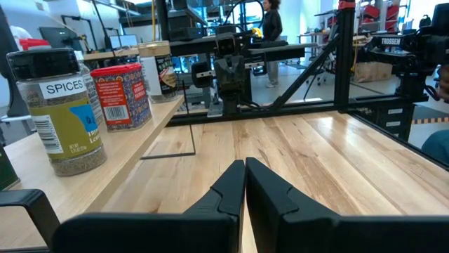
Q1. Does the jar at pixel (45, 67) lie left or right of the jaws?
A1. Should be left.

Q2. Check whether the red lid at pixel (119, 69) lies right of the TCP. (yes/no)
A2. No

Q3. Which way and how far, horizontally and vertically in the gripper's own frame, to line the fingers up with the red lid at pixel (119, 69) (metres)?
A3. You'd move 0.147 m left and 0.027 m up.

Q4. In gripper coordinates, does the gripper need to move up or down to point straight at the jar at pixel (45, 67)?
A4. It's up in the gripper's frame.

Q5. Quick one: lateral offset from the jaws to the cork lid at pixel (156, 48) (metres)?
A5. 0.144 m left or so.

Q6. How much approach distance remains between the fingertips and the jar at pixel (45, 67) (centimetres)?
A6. 9.2 cm forward.

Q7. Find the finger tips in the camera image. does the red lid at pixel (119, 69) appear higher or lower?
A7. The red lid at pixel (119, 69) is higher in the camera image.

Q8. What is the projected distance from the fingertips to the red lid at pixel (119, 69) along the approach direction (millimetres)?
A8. 200 mm or so.

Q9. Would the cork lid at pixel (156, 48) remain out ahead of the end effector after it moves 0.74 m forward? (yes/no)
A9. No

